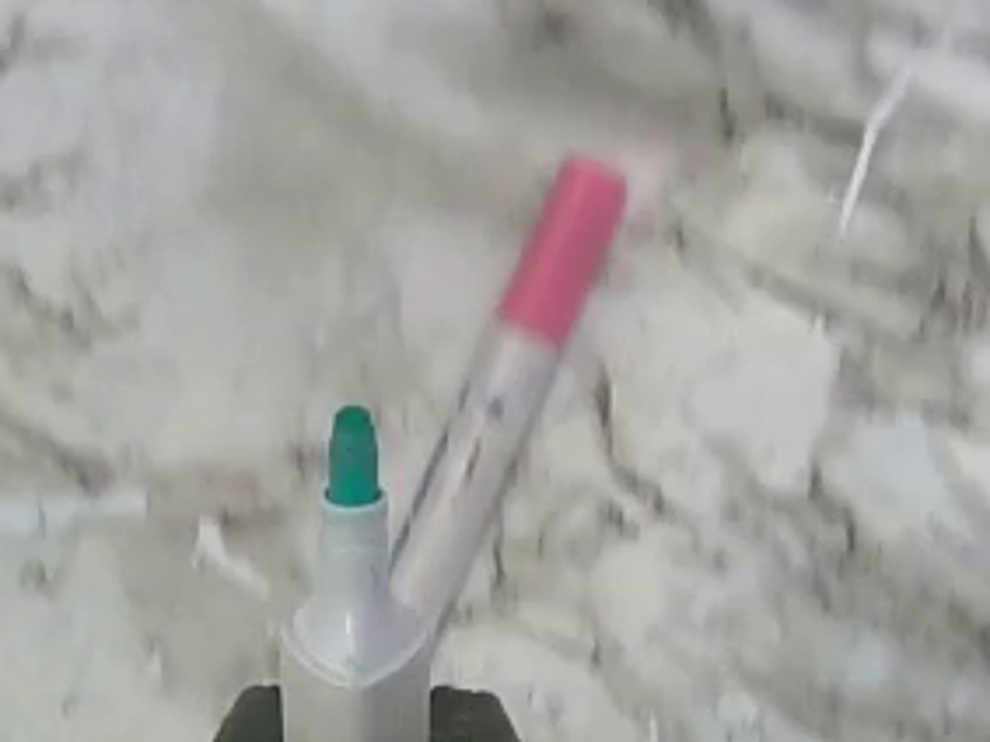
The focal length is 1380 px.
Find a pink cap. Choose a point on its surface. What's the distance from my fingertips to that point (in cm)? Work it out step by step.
Where the fingertips would meet: pixel (373, 715), depth ≈ 14.9 cm
Pink cap: pixel (582, 215), depth ≈ 22.9 cm
Forward = object depth − fingertip depth = 22.9 − 14.9 = 8.0 cm
Right of the fingertips ≈ 3.1 cm
Down from the fingertips ≈ -7.3 cm
Straight-line distance = √(forward² + right² + down²) = √(8.0² + 3.1² + (-7.3)²) = 11.3 cm
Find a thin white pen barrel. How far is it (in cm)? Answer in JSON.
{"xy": [495, 414], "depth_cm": 23.5}
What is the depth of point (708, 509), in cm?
23.6
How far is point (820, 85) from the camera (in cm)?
22.5
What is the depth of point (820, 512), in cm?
23.1
